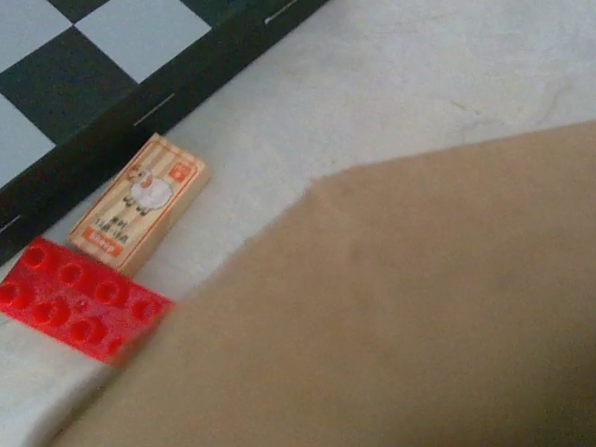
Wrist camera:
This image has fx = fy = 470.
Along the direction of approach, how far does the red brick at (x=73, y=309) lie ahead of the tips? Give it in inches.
3
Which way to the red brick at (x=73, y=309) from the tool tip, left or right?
left
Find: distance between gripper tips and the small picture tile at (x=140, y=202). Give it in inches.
6
